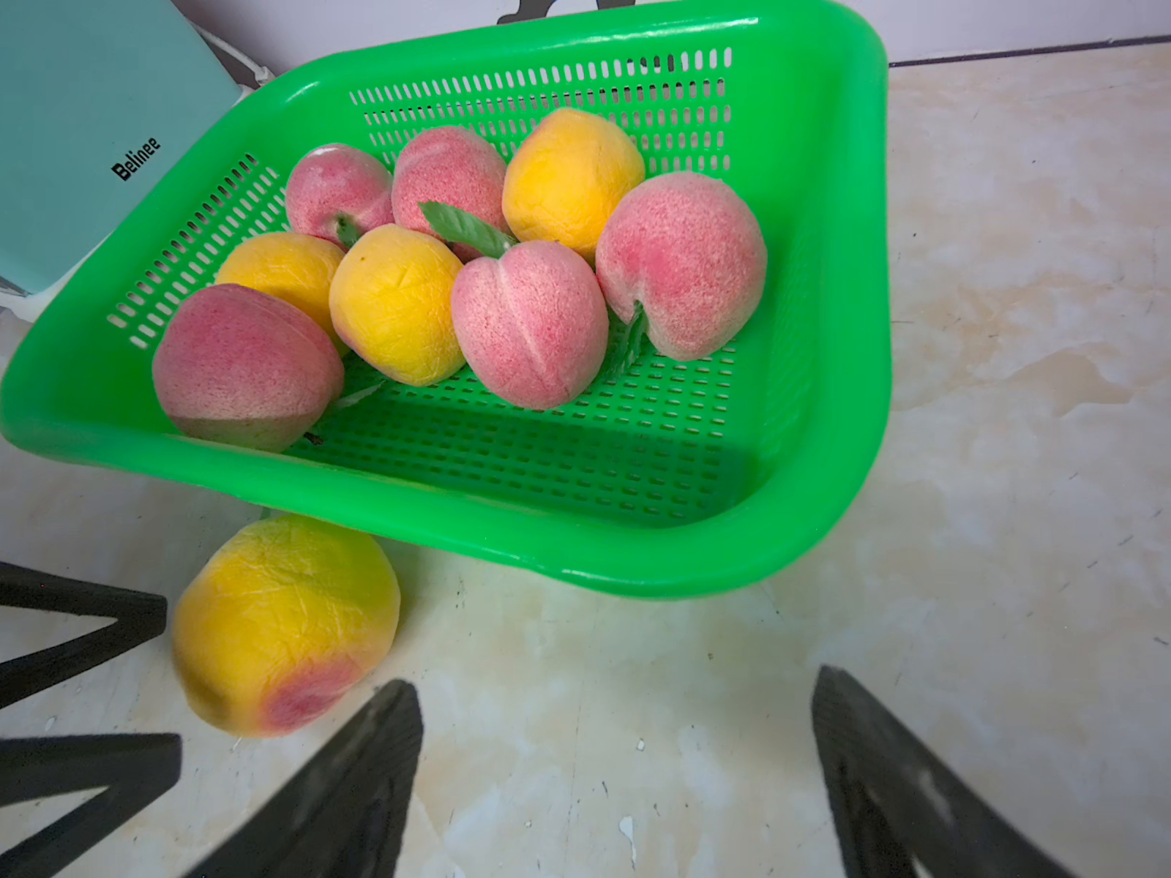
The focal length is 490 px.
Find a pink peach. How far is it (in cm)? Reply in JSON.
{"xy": [682, 251], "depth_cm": 20.9}
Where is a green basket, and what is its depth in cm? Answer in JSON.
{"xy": [662, 489], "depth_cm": 23.3}
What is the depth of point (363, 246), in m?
0.244
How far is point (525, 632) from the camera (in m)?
0.219
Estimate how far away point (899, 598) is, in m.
0.192
